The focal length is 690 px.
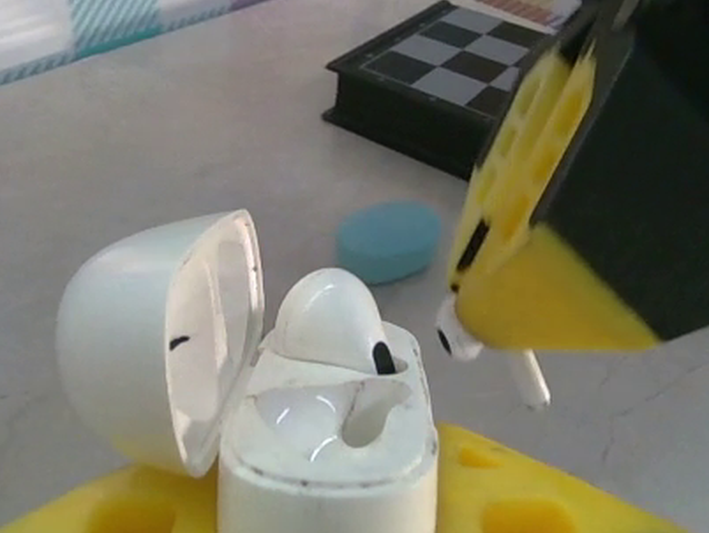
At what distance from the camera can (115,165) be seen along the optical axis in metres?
0.432

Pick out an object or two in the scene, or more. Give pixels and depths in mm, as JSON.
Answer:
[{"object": "open charging case", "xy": [327, 491], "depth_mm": 56}]

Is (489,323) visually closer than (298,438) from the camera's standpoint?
No

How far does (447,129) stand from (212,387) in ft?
1.314

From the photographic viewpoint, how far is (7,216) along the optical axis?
0.385 m

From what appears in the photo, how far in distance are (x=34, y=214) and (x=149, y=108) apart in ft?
0.443

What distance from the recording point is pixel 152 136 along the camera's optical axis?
0.460m

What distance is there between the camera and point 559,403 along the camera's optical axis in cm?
32.9

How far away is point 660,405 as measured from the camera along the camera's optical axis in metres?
0.335

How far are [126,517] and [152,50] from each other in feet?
1.805

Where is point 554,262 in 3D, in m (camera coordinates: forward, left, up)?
(0.133, -0.038, 0.001)

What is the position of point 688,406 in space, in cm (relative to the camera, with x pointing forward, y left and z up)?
(33.6, -15.6, -6.5)

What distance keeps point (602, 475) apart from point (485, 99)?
25.3 cm

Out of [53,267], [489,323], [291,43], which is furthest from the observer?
[291,43]

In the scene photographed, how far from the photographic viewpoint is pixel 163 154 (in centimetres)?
44.6

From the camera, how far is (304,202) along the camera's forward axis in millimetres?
424

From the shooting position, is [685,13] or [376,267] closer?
[685,13]

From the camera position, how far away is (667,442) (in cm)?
32.0
